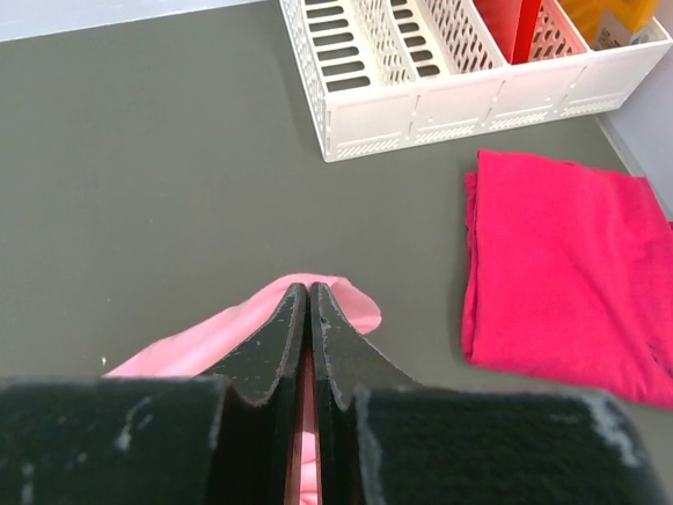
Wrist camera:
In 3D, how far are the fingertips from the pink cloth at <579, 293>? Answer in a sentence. The pink cloth at <579, 293> sits 29.7 centimetres from the gripper's fingertips.
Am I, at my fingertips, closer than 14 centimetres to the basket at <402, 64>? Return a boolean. false
